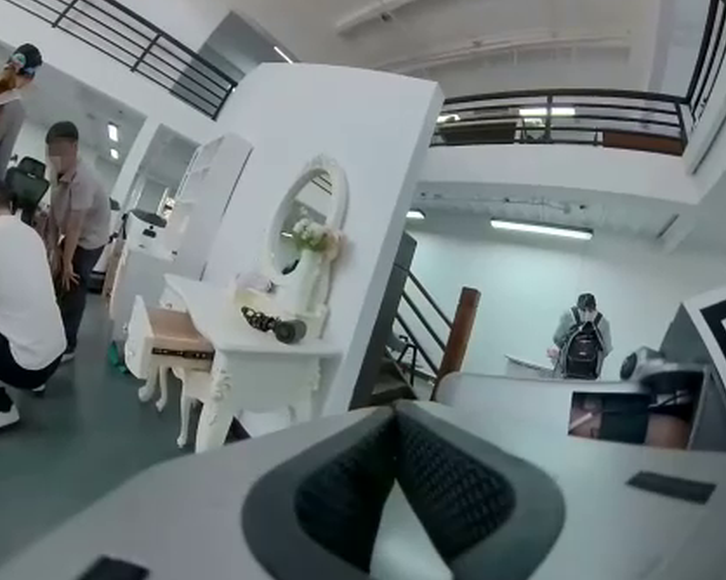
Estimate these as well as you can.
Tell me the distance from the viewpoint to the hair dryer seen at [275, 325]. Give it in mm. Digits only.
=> 860
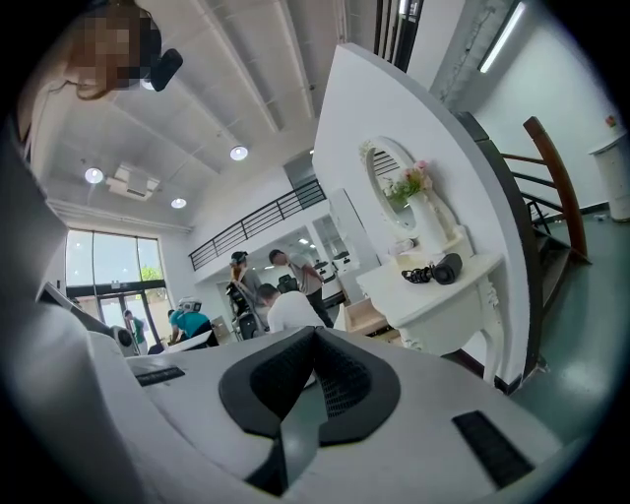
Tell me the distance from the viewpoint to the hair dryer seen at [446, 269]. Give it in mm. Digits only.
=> 365
